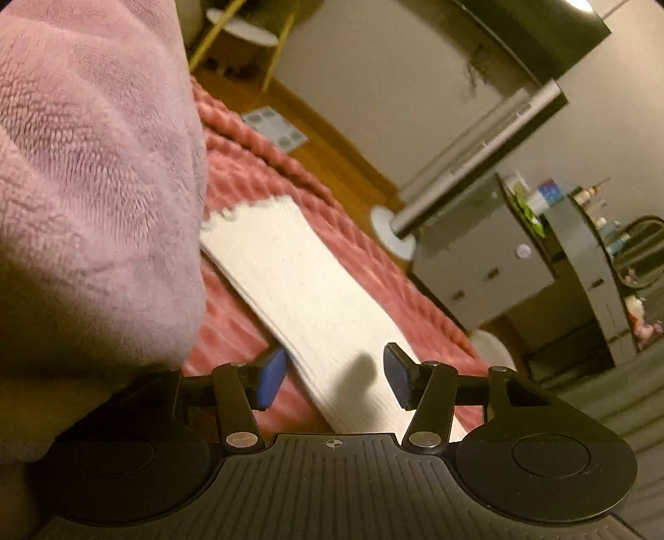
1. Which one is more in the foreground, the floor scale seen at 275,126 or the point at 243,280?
the point at 243,280
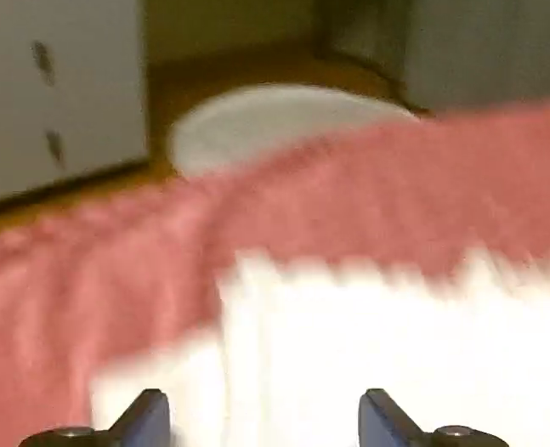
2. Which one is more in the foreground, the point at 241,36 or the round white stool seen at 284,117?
the round white stool seen at 284,117
